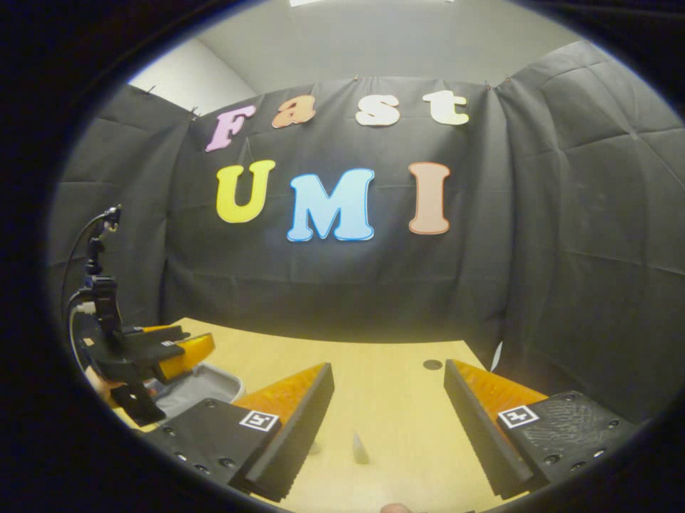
The point at column 327, row 240 is at a depth of 836 millimeters.
From the lens, the point at column 205, row 315 is about 976 millimeters away.
Of the point at column 549, row 192 and the point at column 368, row 112, the one in front from the camera's view is the point at column 549, row 192.
The segment joining the point at column 352, row 256 and the point at column 469, row 338 has a length of 584 millimeters.
Measured from the camera, the point at column 409, row 95 is 731 millimeters away.
From the viewpoint of this photo, the point at column 352, row 256 is 817 millimeters away.
